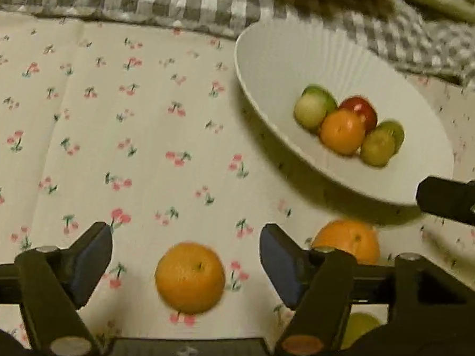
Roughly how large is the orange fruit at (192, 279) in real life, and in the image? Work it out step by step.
True size ≈ 3.5 cm
Edges: (157, 265), (223, 291)
Apparent size = √((223 − 157)² + (291 − 265)²) = 71 px
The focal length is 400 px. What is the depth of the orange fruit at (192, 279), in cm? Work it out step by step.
Distance = focal length × true size ÷ apparent size = 400 × 3.5 ÷ 71 = 19.7 cm
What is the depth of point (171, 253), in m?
0.19
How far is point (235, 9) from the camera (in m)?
0.37
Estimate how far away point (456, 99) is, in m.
0.41
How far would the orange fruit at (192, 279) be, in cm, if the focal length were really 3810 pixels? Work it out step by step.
Distance = focal length × true size ÷ apparent size = 3810 × 3.5 ÷ 71 = 187.8 cm
